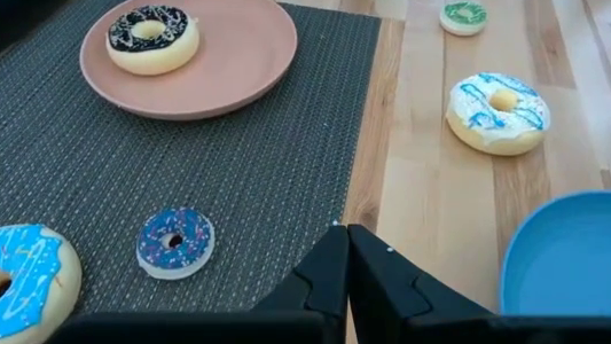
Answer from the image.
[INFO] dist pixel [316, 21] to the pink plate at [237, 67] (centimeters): 11.8
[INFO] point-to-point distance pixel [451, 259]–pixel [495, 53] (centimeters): 25.3
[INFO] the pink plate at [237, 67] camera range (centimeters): 35.6
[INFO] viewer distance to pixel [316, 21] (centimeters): 41.5
